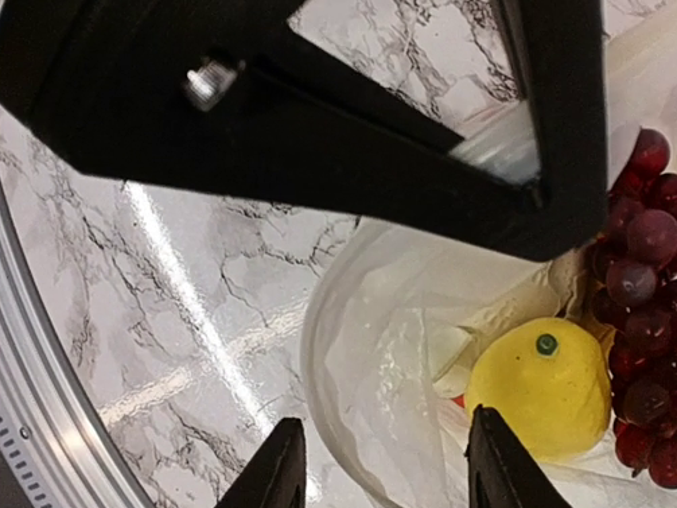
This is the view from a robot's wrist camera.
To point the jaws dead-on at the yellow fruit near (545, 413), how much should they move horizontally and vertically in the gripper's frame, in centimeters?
5.3 centimeters right, 3.2 centimeters down
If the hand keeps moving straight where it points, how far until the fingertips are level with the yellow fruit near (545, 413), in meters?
Roughly 0.028 meters
